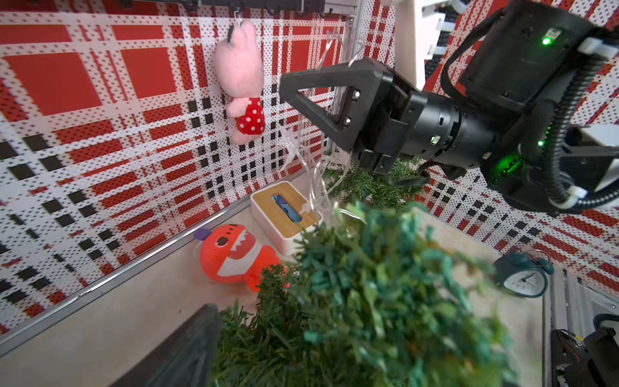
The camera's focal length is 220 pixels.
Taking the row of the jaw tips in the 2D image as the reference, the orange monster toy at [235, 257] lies above it.
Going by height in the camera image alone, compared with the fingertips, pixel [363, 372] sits lower.
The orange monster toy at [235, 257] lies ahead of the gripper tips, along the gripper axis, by 10.1 in.
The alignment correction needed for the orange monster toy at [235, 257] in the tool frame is 5.8 in to the left and 8.1 in down.
